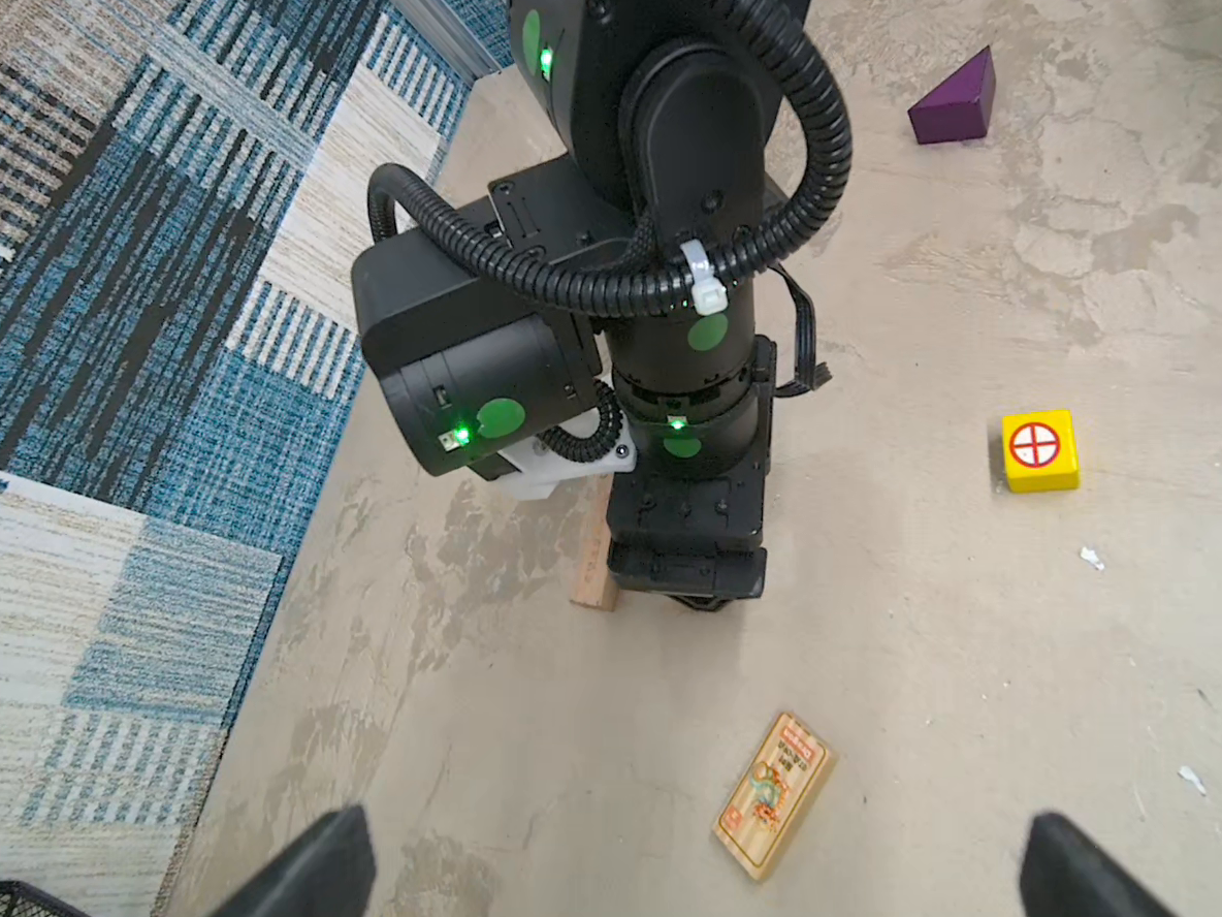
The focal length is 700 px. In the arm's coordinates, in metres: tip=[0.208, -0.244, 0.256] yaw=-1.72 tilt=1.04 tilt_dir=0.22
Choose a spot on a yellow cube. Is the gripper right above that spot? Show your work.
Yellow cube: pixel (1039, 448)
Spot straight below the gripper: (1007, 767)
Offset right in the picture: about 0.040 m
Offset up in the picture: about 0.119 m
Picture right, in the arm's axes = (cos(yaw), sin(yaw)) = (cos(-1.72), sin(-1.72)) = (-0.149, -0.989)
Picture up, in the arm's axes = (-sin(yaw), cos(yaw)) = (0.989, -0.149)
Move = offset right * picture right + offset up * picture up = 0.040 * (-0.149, -0.989) + 0.119 * (0.989, -0.149) = (0.112, -0.057) m
Target = tip + move = (0.208, -0.244) + (0.112, -0.057) = (0.320, -0.301) m
Length of the move = sqrt(0.112^2 + (-0.057)^2) = 0.126 m
Lined up (within 0.02 m)? 0.126 >= 0.02, so no
